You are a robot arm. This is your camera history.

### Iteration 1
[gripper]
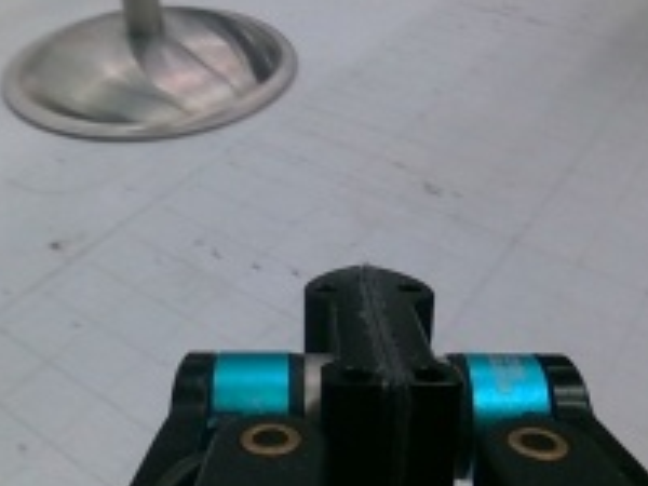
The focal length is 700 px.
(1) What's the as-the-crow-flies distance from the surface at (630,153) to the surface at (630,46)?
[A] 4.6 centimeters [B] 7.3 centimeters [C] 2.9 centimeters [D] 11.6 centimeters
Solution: D

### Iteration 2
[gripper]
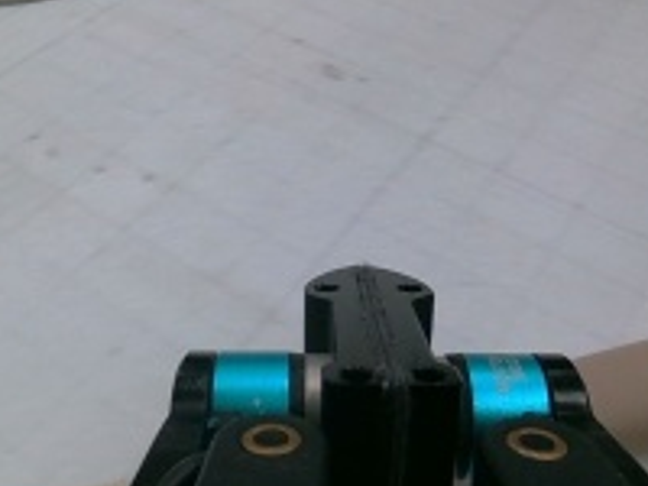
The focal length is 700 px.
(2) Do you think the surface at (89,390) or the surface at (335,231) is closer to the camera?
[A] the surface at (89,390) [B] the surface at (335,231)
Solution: A
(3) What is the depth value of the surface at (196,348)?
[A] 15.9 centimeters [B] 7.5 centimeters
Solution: A

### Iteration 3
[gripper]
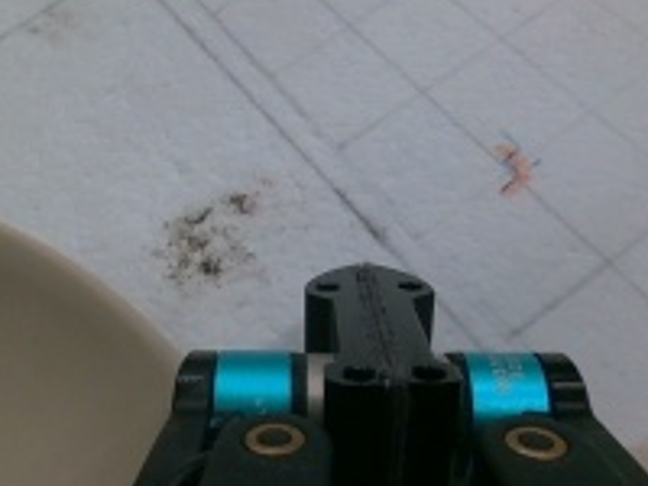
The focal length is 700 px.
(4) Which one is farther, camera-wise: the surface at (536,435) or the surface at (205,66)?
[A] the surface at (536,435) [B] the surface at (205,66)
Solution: B
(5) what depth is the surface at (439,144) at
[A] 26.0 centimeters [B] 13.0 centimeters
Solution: B
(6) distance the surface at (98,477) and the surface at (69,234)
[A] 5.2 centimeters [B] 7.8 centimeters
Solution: A

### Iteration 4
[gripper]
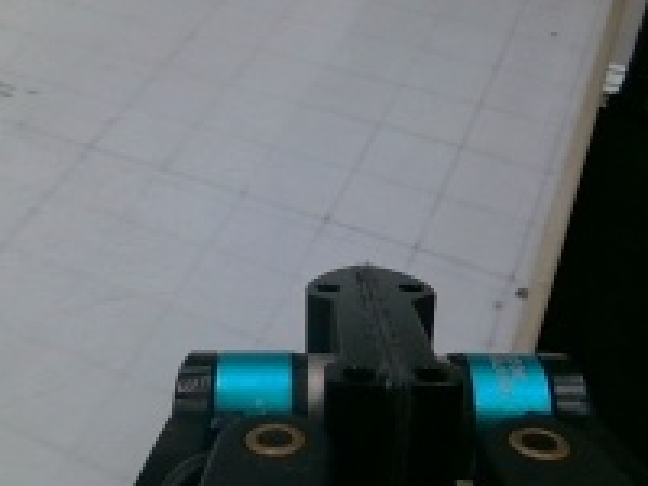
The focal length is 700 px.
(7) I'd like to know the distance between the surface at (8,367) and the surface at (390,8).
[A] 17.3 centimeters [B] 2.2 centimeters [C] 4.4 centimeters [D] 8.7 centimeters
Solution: A
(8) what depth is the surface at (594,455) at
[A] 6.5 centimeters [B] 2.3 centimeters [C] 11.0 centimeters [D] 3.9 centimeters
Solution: A
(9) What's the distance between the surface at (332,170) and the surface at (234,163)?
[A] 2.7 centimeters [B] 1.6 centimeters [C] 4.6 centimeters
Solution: A

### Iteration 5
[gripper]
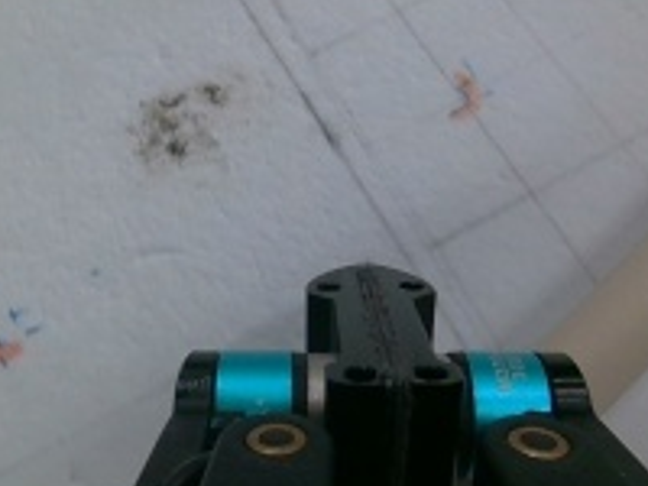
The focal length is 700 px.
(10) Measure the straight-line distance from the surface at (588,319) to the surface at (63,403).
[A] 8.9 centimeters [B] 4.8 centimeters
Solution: A
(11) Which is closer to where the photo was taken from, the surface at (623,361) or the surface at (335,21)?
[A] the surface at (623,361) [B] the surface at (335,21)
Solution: A
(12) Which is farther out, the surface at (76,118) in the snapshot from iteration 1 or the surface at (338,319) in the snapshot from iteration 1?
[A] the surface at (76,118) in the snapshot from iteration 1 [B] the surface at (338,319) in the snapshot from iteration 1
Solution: A

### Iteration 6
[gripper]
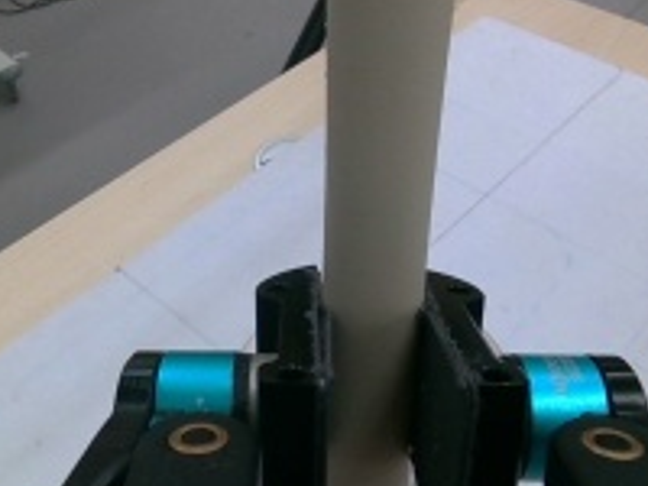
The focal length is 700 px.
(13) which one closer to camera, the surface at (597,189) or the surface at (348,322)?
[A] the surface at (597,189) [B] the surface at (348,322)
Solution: B
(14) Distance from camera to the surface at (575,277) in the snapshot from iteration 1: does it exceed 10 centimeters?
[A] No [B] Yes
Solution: B
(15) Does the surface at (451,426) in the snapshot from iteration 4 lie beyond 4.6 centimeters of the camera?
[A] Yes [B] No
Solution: A
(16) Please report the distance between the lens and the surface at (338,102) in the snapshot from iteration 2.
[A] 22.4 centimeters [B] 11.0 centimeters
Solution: A
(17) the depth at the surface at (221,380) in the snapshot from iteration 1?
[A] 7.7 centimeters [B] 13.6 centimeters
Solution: A
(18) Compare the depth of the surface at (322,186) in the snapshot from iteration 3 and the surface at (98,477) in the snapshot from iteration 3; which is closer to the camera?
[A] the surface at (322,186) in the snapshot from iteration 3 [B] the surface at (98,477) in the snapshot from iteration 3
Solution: B
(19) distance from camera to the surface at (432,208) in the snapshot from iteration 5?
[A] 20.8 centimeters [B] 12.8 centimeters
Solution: B
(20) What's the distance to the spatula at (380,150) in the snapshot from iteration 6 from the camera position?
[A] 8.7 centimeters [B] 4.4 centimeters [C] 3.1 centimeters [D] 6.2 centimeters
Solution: A
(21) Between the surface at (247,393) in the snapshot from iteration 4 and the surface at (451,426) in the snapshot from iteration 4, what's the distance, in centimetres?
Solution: 2.2 centimeters.
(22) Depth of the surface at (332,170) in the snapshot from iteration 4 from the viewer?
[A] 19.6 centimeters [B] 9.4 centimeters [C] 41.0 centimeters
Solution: A
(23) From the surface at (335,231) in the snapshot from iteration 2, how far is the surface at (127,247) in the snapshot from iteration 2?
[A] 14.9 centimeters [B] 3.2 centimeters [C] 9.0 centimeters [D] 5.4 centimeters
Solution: D
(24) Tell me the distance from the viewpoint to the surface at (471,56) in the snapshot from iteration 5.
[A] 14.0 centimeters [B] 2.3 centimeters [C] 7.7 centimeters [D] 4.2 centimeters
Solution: A
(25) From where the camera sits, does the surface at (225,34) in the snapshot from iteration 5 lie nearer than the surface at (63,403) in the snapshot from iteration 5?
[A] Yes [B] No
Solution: B
